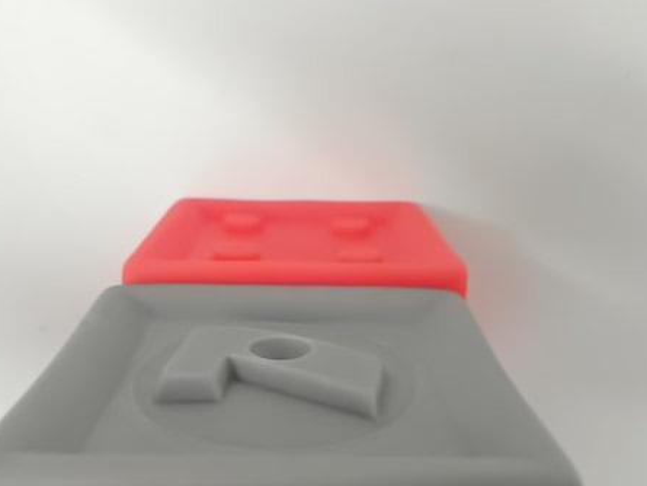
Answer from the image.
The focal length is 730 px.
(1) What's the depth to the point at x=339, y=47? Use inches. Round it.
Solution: 6 in
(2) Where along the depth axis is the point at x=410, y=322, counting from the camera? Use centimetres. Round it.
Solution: 11 cm
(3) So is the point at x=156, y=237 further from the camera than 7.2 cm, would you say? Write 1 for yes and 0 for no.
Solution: 1
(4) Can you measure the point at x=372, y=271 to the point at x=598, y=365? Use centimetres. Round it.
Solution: 8 cm
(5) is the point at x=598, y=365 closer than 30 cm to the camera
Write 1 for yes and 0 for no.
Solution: 1
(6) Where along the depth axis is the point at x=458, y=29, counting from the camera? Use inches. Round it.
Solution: 6 in
